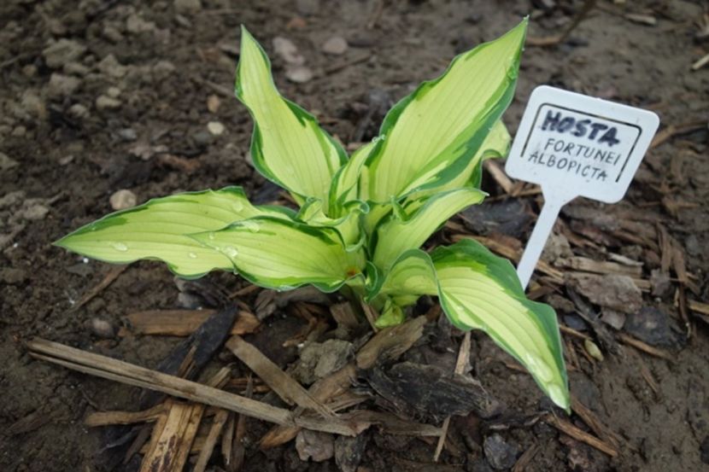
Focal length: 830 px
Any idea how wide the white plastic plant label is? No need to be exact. Around 54mm.
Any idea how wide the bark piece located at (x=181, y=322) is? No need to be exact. Around 13mm.
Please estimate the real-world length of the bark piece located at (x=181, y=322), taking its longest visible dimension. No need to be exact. Around 69mm.
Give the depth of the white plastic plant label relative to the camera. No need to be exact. Around 355mm.
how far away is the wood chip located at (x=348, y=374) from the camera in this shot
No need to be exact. Around 377mm.
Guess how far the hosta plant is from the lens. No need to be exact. Around 337mm.
